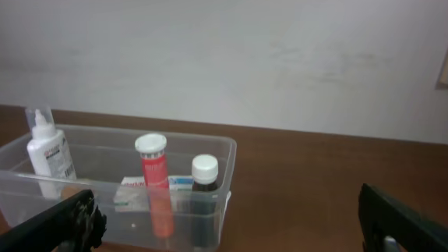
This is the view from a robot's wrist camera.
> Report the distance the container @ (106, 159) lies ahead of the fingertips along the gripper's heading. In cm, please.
27.8 cm.
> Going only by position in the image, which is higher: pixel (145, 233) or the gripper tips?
The gripper tips.
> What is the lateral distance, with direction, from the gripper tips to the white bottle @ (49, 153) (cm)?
Left by 24.7 cm.
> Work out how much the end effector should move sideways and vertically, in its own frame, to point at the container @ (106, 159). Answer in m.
Left by 0.189 m and down by 0.179 m.
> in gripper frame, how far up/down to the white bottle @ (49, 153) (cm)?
Down by 13.7 cm.
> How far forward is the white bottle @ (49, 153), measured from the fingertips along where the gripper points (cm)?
23.3 cm.
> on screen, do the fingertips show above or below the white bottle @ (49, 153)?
Below.
